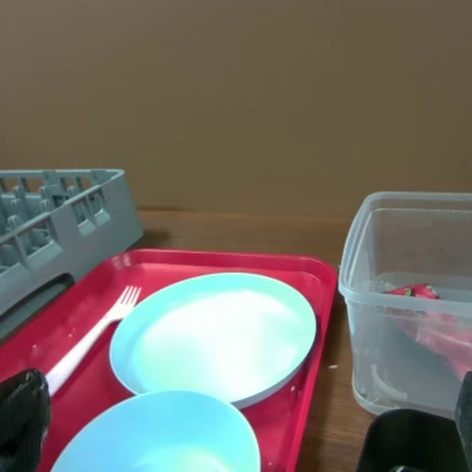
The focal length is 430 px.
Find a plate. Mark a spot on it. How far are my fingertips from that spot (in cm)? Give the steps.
Where the fingertips would meet: at (252, 390), depth ≈ 9.5 cm
Plate: at (214, 338), depth ≈ 39.7 cm
Ahead = object depth − fingertip depth = 39.7 − 9.5 = 30.2 cm
Right of the fingertips ≈ -3.6 cm
Down from the fingertips ≈ 6.2 cm
Distance = √(ahead² + right² + down²) = √(30.2² + (-3.6)² + 6.2²) = 31.0 cm
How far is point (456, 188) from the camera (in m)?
0.551
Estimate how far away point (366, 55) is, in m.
0.519
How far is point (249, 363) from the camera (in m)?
0.362
